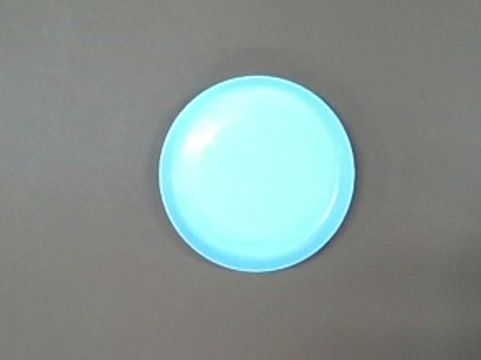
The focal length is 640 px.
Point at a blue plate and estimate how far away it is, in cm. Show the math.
Position in the image: (258, 164)
Endpoints: (188, 242), (326, 104)
Size in the image = √((326 − 188)² + (242 − 104)²) = 195 px
True size ≈ 18.5 cm
Depth = focal length × true size / size in the image = 640 × 18.5 / 195 = 60.7 cm
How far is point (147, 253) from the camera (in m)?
0.64
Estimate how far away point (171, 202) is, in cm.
61.9
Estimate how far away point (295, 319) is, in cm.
64.1
